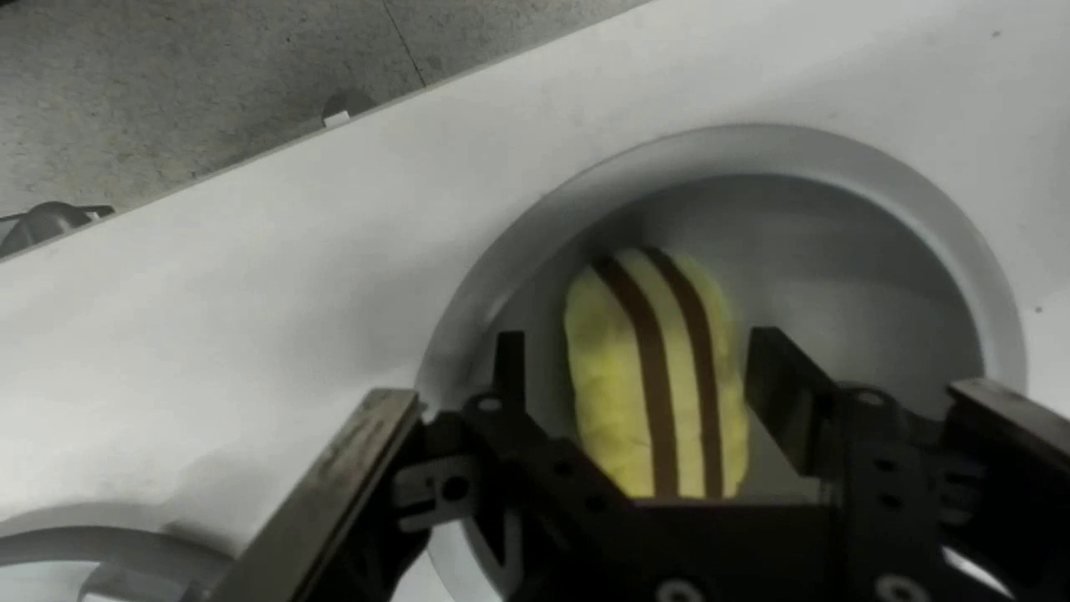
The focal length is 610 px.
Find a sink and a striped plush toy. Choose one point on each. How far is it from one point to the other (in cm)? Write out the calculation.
Sink: at (751, 150), depth ≈ 14.7 cm
Striped plush toy: at (657, 376), depth ≈ 15.0 cm
Gap in the image plane ≈ 5.9 cm
Depth gap = 15.0 − 14.7 = 0.3 cm
Distance = √(gap in the image plane² + depth gap²) = √(5.9² + 0.3²) = 5.9 cm
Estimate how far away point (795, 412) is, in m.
0.146
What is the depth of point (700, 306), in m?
0.152
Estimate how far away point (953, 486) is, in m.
0.116
